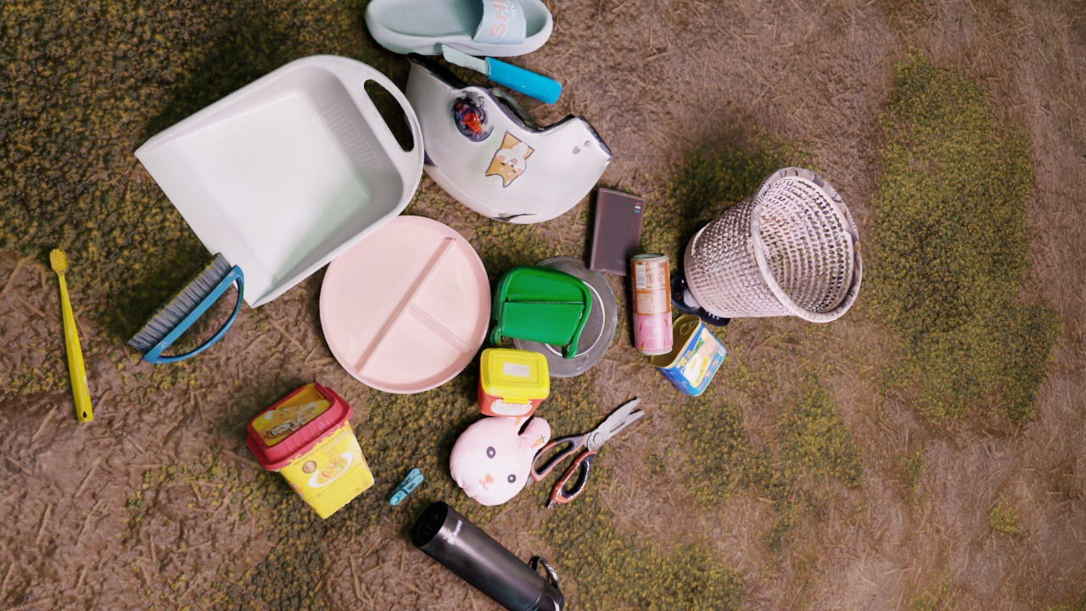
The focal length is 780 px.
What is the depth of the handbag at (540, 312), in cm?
106.5
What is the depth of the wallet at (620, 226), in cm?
116.1
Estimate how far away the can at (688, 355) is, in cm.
122.0
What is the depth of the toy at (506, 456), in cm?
107.6
